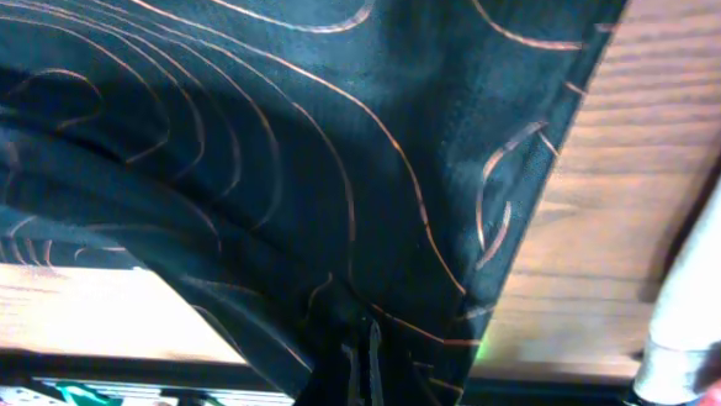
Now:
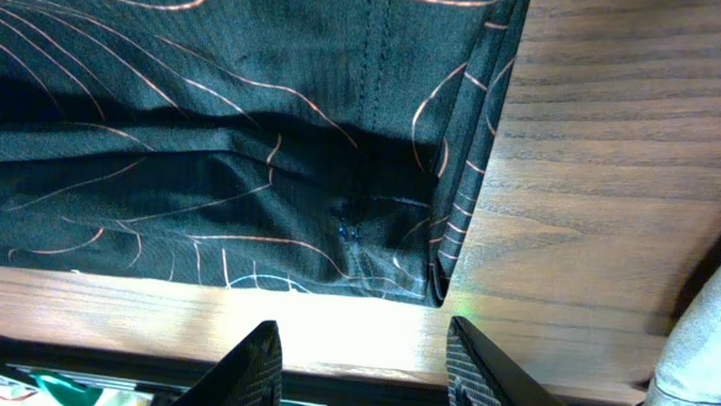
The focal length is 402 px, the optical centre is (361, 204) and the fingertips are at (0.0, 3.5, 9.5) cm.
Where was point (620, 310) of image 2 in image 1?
[615, 279]
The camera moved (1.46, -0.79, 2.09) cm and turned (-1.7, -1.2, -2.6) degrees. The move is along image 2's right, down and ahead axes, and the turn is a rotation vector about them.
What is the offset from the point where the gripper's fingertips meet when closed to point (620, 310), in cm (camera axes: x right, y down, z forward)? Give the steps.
Match in image 1: (615, 279)
Lens distortion: small
With the camera's turn undone = (615, 279) rotated by (1.7, 1.2, 2.6) degrees = (622, 279)
Disparity in y = 279 - 310 = -31 px
Pixels from centre = 279 - 204 = 75 px
Depth = (focal length * move down - pixels from centre * move ahead) / disparity = (402 * (-0.79) - 75 * 2.09) / (-31) = (-317.58 - 156.75) / (-31) = -474.33 / (-31) = 15.3 cm
Right of the camera ≈ 10.0 cm
Down from the camera ≈ 4.1 cm
From the fingertips = (right, down, depth) - fingertips = (10.0, 4.1, 15.3) - (0.0, 3.5, 9.5) = (10.0, 0.6, 5.8) cm
Would closing now pinch that exact spot? no
